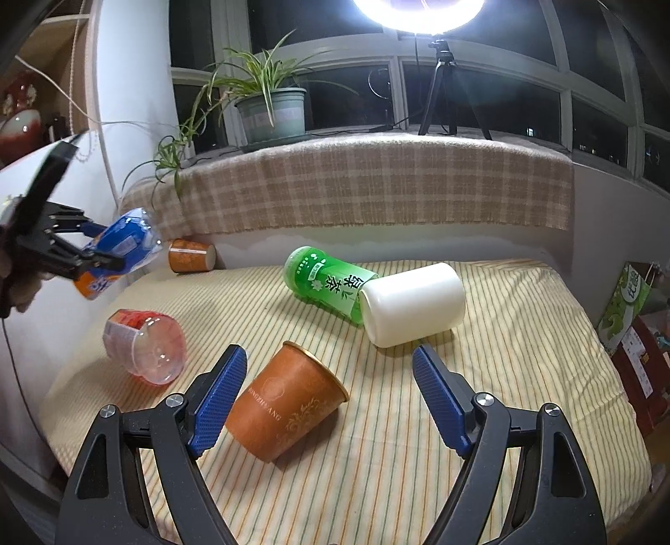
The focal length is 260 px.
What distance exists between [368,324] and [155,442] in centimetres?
22.5

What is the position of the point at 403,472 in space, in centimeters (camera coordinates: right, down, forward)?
(5.5, 14.7, 15.0)

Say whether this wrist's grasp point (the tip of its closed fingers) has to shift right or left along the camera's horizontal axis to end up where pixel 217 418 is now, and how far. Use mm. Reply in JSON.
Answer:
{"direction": "left", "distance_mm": 42}

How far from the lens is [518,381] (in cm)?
18.7

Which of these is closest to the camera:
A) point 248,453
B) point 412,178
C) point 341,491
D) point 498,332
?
point 341,491

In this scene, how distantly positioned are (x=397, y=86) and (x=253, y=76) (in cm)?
71.9

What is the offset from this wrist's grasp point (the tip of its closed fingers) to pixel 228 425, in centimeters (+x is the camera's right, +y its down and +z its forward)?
(-7.3, 6.7, 2.2)

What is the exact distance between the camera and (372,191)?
0.362 m

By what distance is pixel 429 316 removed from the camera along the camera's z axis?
0.231 metres

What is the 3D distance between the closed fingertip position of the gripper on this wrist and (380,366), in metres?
0.135

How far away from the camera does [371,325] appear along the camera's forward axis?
0.812 feet

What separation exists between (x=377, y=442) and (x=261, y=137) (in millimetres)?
505

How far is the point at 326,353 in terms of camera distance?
0.878 ft

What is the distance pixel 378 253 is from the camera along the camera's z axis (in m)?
0.420

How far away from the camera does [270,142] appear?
0.418m

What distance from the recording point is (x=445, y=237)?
383mm

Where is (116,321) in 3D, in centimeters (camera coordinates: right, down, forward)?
(-25.4, 5.0, 22.5)

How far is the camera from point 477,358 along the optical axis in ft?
0.742

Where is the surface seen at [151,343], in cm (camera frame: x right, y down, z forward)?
(-18.9, 6.9, 21.9)

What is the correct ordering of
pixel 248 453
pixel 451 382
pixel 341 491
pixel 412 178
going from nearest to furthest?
pixel 451 382 → pixel 341 491 → pixel 248 453 → pixel 412 178

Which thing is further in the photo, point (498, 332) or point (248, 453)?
point (498, 332)

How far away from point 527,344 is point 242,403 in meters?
0.288

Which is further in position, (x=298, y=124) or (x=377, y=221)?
(x=298, y=124)

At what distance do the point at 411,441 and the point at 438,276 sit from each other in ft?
0.509

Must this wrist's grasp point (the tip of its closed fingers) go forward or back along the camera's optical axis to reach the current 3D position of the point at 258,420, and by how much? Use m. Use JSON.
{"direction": "forward", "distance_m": 0.024}

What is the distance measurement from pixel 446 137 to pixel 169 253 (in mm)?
525

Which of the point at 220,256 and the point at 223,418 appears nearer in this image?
the point at 223,418
